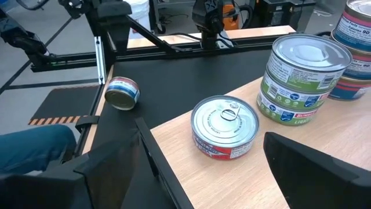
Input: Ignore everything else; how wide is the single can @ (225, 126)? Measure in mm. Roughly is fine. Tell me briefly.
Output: Close to 82 millimeters.
